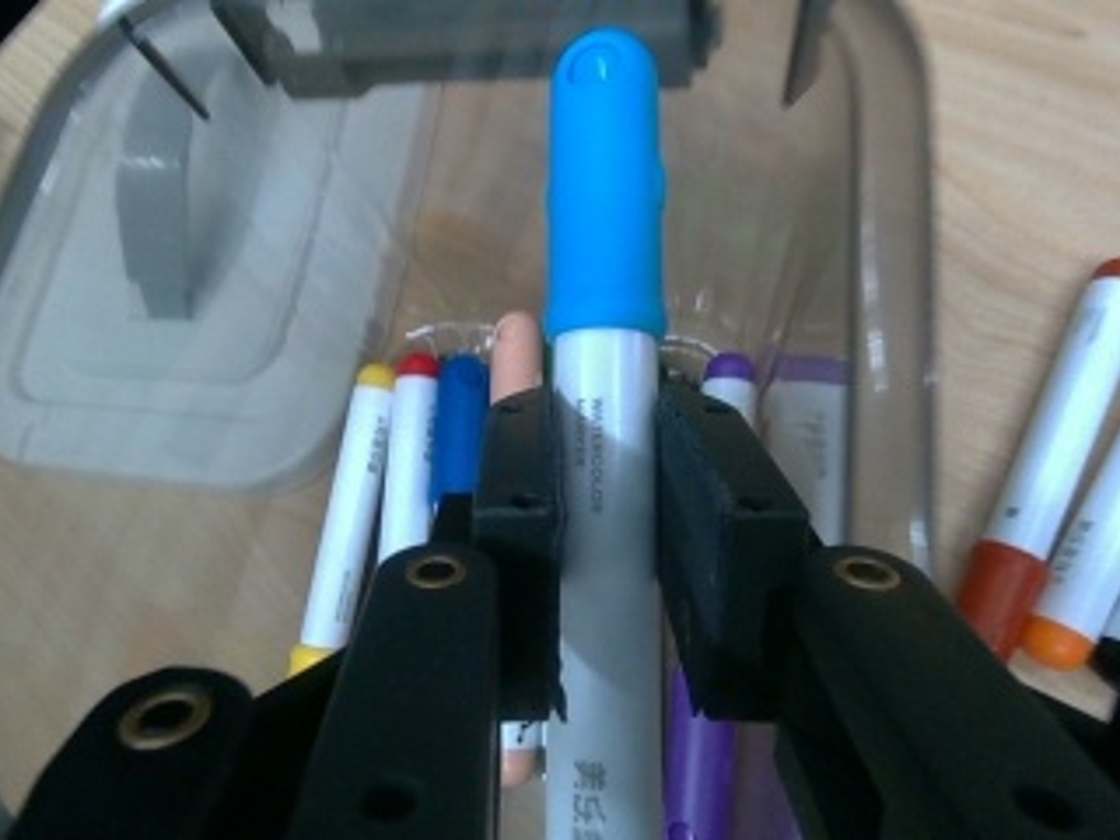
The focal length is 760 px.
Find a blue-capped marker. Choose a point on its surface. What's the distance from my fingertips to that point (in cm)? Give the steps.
Where the fingertips would meet: at (590, 463), depth ≈ 11.2 cm
Blue-capped marker: at (607, 190), depth ≈ 10.5 cm
Forward = object depth - fingertip depth = 10.5 - 11.2 = -0.7 cm
Right of the fingertips ≈ 0.2 cm
Down from the fingertips ≈ -3.8 cm
Total distance = √(forward² + right² + down²) = √((-0.7)² + 0.2² + (-3.8)²) = 3.9 cm
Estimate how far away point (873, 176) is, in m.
0.106
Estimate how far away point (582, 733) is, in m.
0.092
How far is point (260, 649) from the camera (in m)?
0.246
